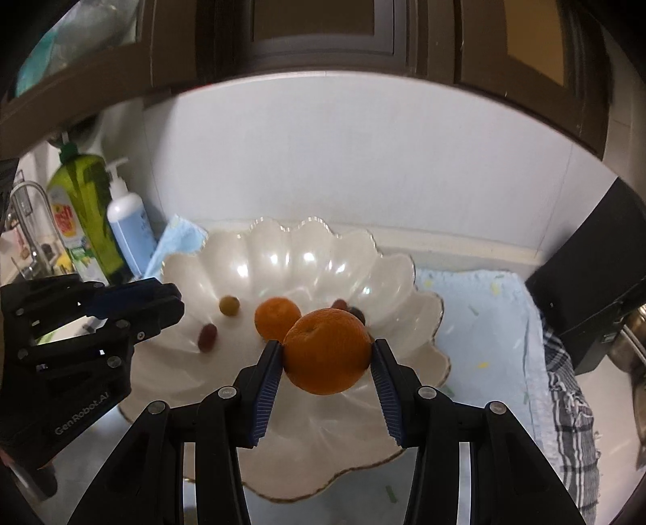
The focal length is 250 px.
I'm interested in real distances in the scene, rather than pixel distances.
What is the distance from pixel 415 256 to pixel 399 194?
0.084 m

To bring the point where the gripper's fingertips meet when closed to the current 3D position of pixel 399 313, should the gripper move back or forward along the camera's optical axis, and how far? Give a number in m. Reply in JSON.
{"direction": "forward", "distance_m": 0.089}

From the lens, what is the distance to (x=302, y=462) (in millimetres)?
120

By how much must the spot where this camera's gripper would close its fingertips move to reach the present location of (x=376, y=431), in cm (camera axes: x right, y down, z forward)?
(3.1, 6.1, 0.6)

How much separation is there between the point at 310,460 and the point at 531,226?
0.389 m

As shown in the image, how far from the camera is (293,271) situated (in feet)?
0.960

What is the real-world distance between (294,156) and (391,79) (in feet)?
0.457

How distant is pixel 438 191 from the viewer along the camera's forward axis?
263mm

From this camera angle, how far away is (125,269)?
301 mm

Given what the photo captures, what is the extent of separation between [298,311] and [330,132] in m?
0.189

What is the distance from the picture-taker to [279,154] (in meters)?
0.256

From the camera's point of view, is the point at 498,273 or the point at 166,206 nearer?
the point at 498,273

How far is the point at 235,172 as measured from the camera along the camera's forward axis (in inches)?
10.75

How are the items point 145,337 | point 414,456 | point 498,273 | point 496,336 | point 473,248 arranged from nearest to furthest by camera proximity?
point 145,337
point 414,456
point 496,336
point 498,273
point 473,248

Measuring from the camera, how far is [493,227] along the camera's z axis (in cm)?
28.1

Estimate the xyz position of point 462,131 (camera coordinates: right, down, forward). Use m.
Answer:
(0.150, -0.162, 0.210)

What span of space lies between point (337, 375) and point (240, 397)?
4.3 cm

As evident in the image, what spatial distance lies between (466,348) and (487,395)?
0.058 metres

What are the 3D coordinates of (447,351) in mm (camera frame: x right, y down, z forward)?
(124, 75, 225)

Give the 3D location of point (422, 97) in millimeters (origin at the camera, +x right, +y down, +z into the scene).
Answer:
(99, -187, 195)

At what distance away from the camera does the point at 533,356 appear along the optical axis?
0.663 feet

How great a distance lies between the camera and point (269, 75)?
198 millimetres

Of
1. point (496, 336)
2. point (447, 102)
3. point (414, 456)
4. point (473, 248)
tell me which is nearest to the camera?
point (414, 456)

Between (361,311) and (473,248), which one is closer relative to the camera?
(361,311)

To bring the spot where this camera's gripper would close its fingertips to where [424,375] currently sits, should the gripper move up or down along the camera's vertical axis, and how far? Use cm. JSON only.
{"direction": "down", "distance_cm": 3.1}

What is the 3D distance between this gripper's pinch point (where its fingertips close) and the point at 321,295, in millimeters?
149
